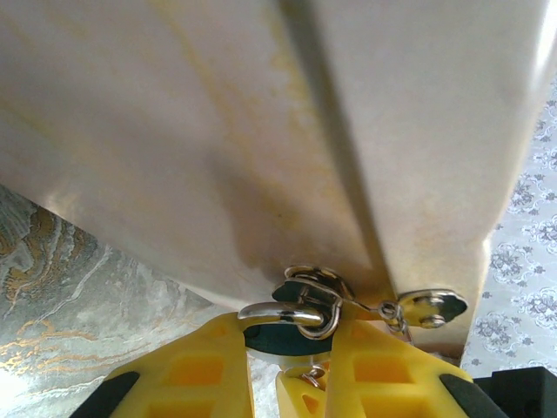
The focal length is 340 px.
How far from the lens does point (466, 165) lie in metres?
0.05

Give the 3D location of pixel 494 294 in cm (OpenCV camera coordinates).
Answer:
(35.2, 14.2, 56.2)

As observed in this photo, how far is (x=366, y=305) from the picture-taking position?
0.281ft

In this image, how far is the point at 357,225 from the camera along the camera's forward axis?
0.202 feet

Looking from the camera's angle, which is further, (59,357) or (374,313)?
(59,357)

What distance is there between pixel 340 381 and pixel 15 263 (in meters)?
0.10

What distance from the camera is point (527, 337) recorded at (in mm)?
538

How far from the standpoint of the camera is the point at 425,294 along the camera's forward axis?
0.07 meters

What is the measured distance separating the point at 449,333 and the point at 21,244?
12.5 centimetres

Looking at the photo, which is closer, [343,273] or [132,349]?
[343,273]

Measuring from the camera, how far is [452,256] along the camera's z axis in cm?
6.4

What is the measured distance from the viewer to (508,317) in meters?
0.55

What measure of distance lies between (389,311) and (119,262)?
96 millimetres

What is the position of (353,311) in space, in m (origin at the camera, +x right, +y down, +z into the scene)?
(0.018, 0.025, 0.084)

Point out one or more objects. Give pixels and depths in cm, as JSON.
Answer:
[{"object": "padlock", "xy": [271, 335], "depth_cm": 8.5}, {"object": "small metal fitting", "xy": [430, 305], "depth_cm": 7.6}, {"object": "silvery shackle", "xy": [291, 310], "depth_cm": 7.6}]

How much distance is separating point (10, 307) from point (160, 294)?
0.180 feet

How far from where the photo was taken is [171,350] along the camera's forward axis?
0.07 metres

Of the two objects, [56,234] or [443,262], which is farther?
[56,234]
